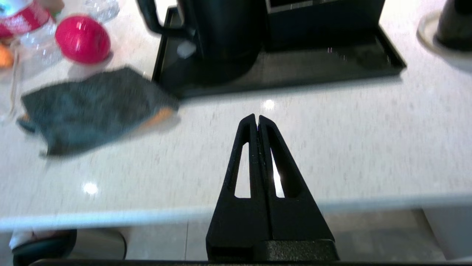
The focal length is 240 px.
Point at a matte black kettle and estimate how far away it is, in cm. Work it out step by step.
Pixel: (223, 25)
Opposite edges: (151, 30), (263, 30)
Span in pixels = 263 - 151 = 112 px
Actual span ≈ 17.1 cm
Distance from the camera = focal length × actual span / span in pixels = 240 × 17.1 / 112 = 36.6 cm
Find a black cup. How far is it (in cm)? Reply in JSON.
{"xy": [454, 27], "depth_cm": 32.6}
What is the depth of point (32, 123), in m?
0.34
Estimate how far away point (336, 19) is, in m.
0.36
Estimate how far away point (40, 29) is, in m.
0.41
